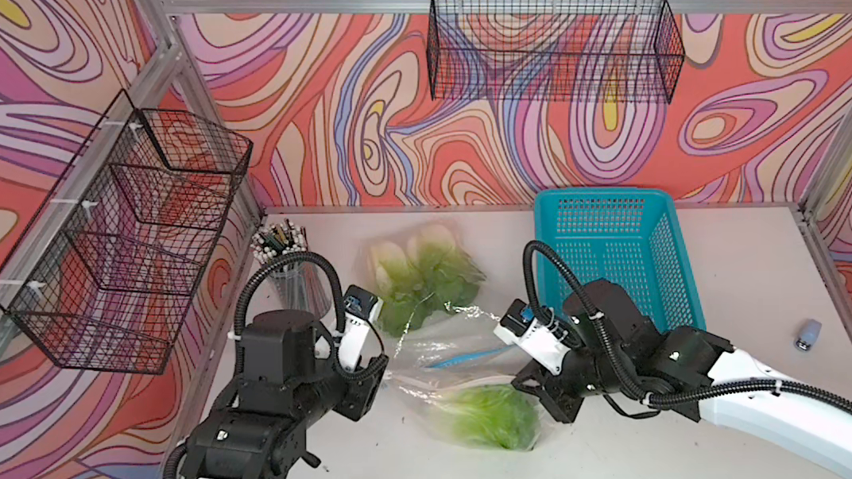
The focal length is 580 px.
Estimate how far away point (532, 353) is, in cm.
67.3
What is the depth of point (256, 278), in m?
0.52
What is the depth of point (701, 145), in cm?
115.8
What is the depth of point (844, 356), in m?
1.01
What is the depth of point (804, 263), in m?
1.15
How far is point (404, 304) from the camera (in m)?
0.98
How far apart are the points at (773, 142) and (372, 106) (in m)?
0.78
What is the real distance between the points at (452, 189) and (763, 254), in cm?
64.7
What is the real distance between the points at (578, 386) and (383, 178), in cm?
71.5
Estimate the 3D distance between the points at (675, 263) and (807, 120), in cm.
39.7
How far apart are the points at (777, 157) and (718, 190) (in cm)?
13.1
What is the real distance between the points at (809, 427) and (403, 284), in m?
0.67
